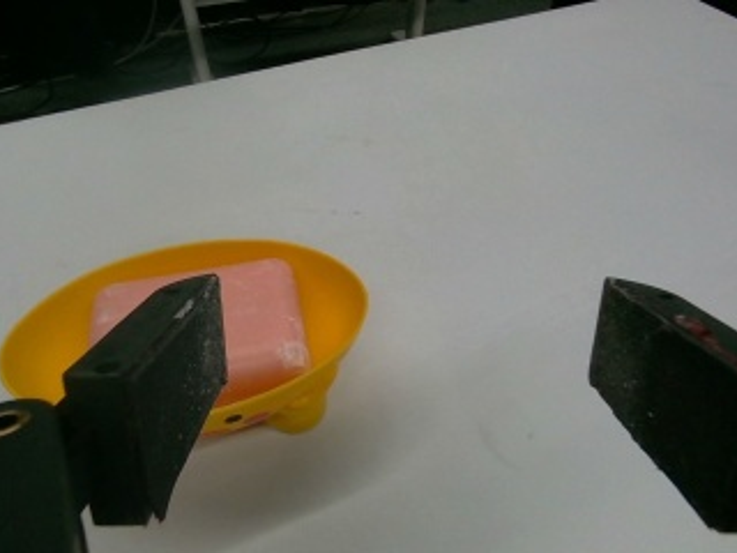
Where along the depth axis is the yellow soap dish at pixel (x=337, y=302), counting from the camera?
About 202 millimeters.

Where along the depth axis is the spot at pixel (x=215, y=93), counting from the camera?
About 376 millimeters.

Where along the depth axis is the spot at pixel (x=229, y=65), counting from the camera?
About 1605 millimeters.

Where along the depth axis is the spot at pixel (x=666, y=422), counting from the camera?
About 79 millimeters.

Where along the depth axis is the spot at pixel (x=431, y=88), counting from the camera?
About 388 millimeters.

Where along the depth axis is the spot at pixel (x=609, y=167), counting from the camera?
About 333 millimeters.

